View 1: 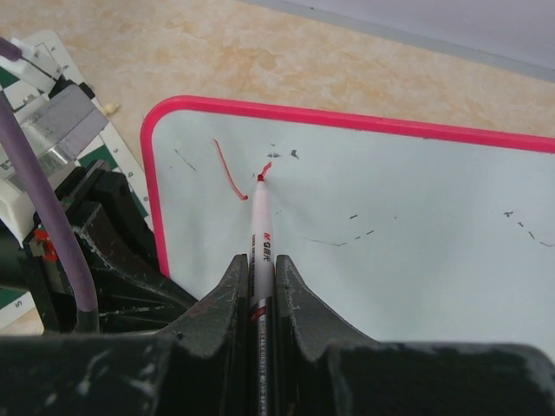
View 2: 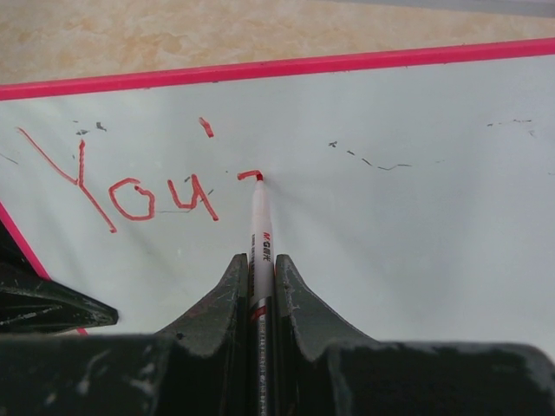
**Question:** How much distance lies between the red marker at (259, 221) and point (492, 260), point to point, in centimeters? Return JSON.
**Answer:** {"answer_cm": 14.4}

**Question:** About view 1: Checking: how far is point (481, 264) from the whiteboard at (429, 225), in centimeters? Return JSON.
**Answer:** {"answer_cm": 3.8}

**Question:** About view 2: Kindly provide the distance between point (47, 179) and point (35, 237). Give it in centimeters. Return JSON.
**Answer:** {"answer_cm": 4.5}

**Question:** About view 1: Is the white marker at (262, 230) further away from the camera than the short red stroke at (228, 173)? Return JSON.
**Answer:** {"answer": false}

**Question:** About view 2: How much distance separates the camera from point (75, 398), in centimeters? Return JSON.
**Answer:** {"answer_cm": 3.0}

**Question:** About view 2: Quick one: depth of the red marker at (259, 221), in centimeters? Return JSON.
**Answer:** {"answer_cm": 15.4}

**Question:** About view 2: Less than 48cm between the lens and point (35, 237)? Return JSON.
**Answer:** {"answer": true}

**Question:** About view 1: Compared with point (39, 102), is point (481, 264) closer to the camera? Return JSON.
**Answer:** {"answer": false}

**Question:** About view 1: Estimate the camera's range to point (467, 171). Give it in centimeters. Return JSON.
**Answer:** {"answer_cm": 17.1}

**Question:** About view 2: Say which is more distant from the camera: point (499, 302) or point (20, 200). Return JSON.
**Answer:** {"answer": "point (499, 302)"}

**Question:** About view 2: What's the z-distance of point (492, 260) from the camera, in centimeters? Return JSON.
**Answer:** {"answer_cm": 21.3}

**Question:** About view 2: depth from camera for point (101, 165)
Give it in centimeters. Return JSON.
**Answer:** {"answer_cm": 18.4}

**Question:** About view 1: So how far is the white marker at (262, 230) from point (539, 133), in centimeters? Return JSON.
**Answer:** {"answer_cm": 44.0}

